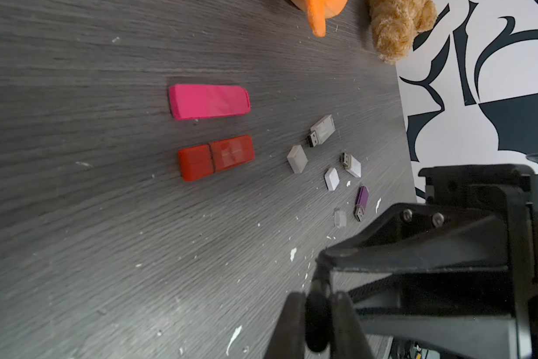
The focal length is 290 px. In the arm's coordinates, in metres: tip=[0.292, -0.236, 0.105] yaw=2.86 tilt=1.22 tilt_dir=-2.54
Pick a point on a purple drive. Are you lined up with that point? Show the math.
Purple drive: pixel (361, 200)
Where the gripper would land if lowered straight down: (146, 294)
Gap right in the picture ~ 0.269 m
Gap up in the picture ~ 0.080 m
Picture right, in the arm's axes = (cos(yaw), sin(yaw)) = (cos(2.86), sin(2.86)) = (-0.961, 0.278)
Picture up, in the arm's axes = (-sin(yaw), cos(yaw)) = (-0.278, -0.961)
Move = gap right * picture right + gap up * picture up = 0.269 * (-0.961, 0.278) + 0.080 * (-0.278, -0.961) = (-0.281, -0.002) m
Goal = tip + move = (0.292, -0.236) + (-0.281, -0.002) = (0.011, -0.238) m
Distance to move = sqrt((-0.281)**2 + (-0.002)**2) = 0.281 m
Lined up (within 0.02 m)? 0.281 >= 0.02, so no
